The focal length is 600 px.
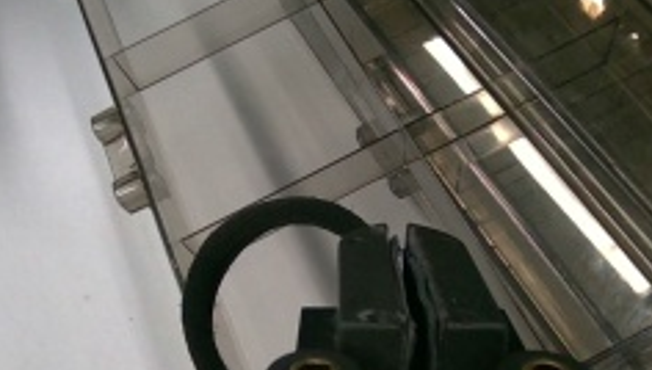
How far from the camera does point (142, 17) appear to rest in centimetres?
32.4

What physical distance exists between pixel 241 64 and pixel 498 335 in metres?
0.247

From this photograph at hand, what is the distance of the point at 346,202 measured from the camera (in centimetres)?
24.9

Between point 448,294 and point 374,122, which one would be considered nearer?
point 448,294

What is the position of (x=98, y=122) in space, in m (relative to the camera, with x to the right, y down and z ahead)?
(-0.067, -0.018, 0.178)

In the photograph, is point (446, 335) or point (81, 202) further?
point (81, 202)

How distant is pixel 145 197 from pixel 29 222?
0.135 metres

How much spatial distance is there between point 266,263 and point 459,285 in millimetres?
167

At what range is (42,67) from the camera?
0.317 m

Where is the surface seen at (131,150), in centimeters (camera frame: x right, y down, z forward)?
(-5.5, -1.0, 17.1)

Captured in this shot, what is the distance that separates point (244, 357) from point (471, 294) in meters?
0.161

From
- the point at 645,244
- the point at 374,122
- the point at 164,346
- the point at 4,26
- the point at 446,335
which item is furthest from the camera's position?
the point at 4,26

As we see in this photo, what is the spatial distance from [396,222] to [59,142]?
0.167m

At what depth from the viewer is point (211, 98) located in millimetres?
290

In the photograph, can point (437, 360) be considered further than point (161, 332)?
No

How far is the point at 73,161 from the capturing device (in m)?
0.283

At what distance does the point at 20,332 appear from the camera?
0.242 meters

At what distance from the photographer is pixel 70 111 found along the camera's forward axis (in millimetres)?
298

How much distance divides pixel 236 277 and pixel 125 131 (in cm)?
8.7

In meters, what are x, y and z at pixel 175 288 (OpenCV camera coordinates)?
(-0.061, 0.042, 0.242)

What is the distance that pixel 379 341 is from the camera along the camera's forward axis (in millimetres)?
74

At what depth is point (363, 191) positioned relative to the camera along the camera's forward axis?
0.251 meters

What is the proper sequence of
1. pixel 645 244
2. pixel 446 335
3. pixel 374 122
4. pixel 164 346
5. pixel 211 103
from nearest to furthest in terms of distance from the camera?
1. pixel 446 335
2. pixel 645 244
3. pixel 164 346
4. pixel 374 122
5. pixel 211 103
